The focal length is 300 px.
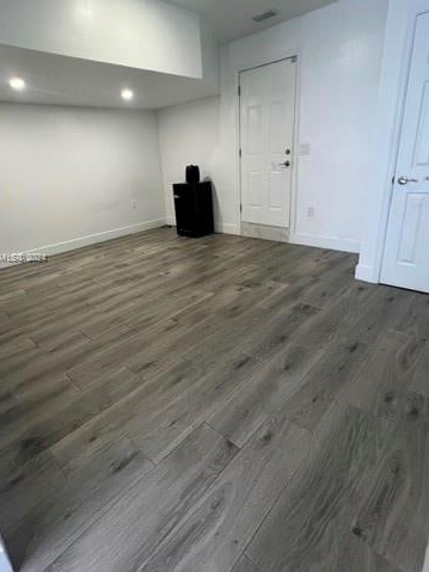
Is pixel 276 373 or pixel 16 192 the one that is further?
pixel 16 192

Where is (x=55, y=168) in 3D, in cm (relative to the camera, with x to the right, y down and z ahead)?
(-218, -162, 387)

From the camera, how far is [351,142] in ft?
10.6

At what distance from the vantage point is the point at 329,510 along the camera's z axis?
114cm

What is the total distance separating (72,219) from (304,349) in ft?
12.3

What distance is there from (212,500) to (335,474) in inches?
18.7

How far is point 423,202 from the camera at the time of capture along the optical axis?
2384mm

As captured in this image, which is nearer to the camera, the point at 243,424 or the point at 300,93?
the point at 243,424

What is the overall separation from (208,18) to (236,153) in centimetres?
158

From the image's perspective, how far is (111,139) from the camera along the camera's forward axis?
172 inches

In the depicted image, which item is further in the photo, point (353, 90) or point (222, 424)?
point (353, 90)

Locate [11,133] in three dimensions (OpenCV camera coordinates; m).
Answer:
(-2.49, -1.89, 3.39)

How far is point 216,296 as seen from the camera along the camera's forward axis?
266 centimetres

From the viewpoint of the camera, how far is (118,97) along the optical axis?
354cm

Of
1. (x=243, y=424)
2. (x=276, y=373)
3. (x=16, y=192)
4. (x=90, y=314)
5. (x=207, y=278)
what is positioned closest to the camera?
(x=243, y=424)

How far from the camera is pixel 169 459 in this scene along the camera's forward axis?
51.8 inches

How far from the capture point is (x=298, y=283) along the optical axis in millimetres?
2842

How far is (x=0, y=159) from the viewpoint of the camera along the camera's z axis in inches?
133

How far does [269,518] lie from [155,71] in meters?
3.26

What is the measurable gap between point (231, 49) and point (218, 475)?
14.9 ft

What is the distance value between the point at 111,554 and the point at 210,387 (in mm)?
784

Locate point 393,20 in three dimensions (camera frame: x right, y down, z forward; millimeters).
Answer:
(1307, -1954, 2122)

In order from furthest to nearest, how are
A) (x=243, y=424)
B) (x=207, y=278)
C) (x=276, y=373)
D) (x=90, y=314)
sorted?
(x=207, y=278) → (x=90, y=314) → (x=276, y=373) → (x=243, y=424)
